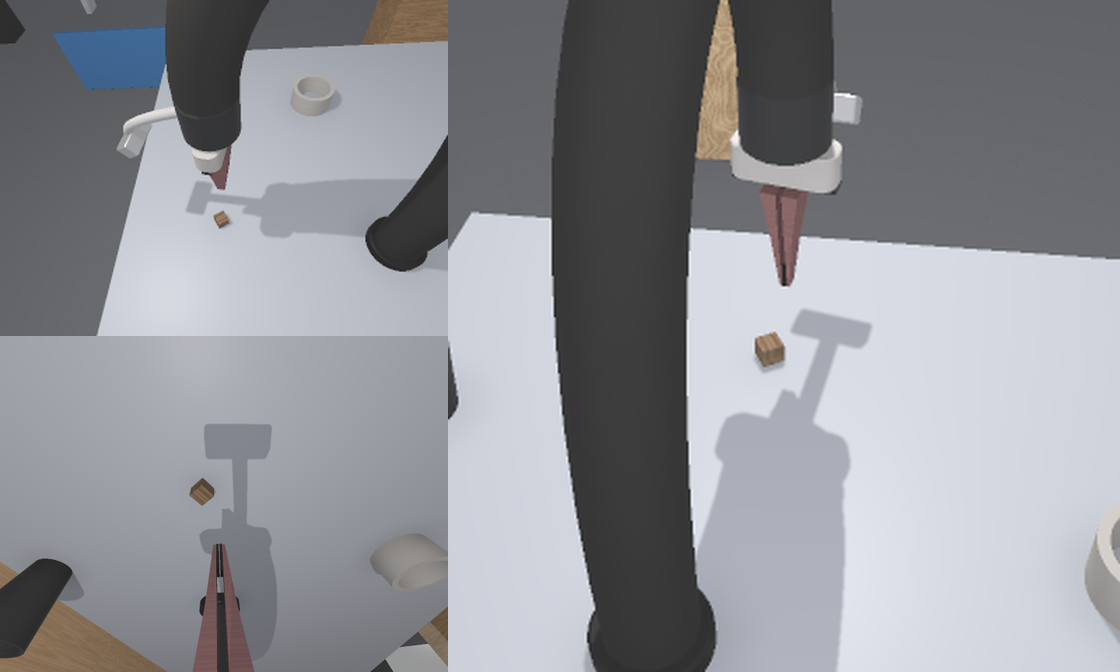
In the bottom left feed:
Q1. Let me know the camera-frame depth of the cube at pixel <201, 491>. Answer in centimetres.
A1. Approximately 19.5 cm.

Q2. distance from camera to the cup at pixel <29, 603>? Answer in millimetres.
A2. Approximately 226 mm.

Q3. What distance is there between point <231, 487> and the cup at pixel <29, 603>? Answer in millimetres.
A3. Approximately 315 mm.

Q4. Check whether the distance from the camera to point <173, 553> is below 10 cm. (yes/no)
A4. No.

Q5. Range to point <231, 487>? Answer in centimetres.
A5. Approximately 21.8 cm.

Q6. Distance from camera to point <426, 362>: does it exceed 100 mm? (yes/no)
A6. Yes.

